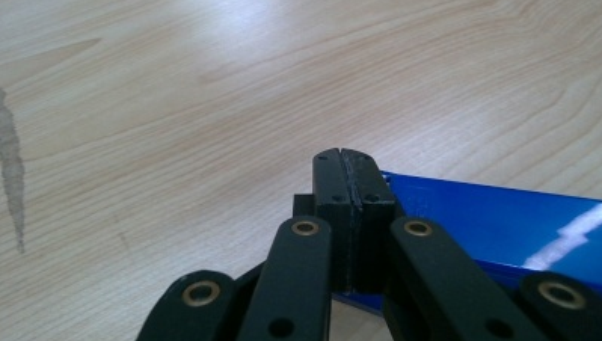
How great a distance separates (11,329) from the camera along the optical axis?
0.378 ft

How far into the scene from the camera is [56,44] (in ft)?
0.566

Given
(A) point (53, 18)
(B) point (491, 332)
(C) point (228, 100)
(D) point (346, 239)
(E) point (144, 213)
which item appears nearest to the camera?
(B) point (491, 332)

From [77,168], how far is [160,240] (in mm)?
52

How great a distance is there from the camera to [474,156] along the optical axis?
0.140 meters

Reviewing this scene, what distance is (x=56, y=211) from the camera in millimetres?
133

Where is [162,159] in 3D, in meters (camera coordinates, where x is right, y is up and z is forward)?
(-0.060, 0.005, 0.142)

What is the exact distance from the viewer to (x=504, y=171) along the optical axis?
0.447 feet

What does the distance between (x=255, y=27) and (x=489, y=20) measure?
0.126m

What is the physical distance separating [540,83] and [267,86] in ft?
0.435

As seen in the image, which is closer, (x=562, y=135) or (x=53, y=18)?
(x=562, y=135)

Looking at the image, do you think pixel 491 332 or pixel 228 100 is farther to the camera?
pixel 228 100

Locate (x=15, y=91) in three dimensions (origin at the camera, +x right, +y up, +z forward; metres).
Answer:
(-0.137, 0.038, 0.160)

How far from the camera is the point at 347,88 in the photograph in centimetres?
15.6

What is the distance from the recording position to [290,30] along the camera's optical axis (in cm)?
17.2

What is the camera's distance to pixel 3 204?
0.443 ft

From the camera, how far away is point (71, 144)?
14.7 centimetres

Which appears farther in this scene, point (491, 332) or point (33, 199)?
point (33, 199)

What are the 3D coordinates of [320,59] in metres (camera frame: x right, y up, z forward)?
(0.010, 0.055, 0.164)

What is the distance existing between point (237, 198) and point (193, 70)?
0.239ft

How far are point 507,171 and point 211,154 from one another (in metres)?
0.127

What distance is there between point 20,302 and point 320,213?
0.389ft

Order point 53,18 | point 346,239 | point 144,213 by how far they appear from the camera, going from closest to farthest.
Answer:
1. point 346,239
2. point 144,213
3. point 53,18
